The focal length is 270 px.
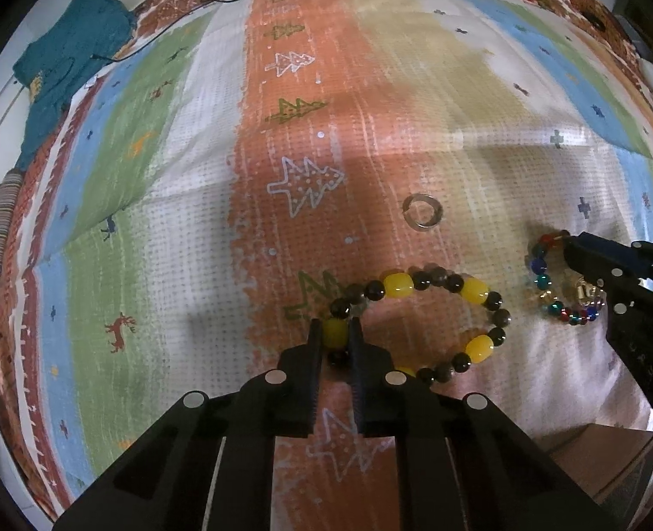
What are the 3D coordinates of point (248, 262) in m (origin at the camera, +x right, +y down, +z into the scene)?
(-0.039, -0.002, 0.130)

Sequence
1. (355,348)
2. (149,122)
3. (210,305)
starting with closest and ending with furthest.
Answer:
(355,348) → (210,305) → (149,122)

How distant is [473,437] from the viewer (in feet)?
0.162

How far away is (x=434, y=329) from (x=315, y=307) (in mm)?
57

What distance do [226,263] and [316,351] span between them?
69mm

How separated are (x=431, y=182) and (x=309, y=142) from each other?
2.89 inches

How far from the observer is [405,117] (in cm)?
14.2

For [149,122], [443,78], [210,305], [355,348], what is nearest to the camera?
[355,348]

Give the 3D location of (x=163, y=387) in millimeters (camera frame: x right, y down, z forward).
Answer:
(-91, 68, 116)

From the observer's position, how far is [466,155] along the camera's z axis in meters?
0.133

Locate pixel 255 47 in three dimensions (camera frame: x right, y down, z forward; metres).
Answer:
(-0.071, -0.209, 0.184)

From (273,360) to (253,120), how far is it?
0.500ft

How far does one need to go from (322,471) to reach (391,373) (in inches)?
2.70

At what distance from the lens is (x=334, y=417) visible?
0.105 meters

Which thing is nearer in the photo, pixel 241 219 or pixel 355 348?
pixel 355 348

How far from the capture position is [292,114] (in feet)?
0.512

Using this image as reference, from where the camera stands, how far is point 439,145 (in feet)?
0.448

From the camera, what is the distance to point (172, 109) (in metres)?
0.176

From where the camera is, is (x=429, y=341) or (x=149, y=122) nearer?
(x=429, y=341)

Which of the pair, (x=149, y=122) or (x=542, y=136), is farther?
(x=149, y=122)

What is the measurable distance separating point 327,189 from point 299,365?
0.091 m

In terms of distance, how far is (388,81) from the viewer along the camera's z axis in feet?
0.507

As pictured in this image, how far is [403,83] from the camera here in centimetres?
15.3
